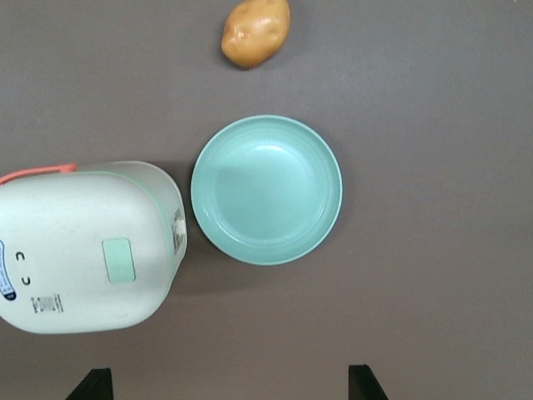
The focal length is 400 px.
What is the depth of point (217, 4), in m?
0.492
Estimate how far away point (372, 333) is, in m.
0.606
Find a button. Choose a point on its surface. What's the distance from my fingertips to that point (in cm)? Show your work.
Where the fingertips would meet: at (234, 361), depth ≈ 15.5 cm
Button: at (119, 259), depth ≈ 37.9 cm
Forward = object depth − fingertip depth = 37.9 − 15.5 = 22.4 cm
Right of the fingertips ≈ -12.4 cm
Down from the fingertips ≈ -2.0 cm
Distance = √(forward² + right² + down²) = √(22.4² + (-12.4)² + (-2.0)²) = 25.7 cm
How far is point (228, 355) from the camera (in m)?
0.616
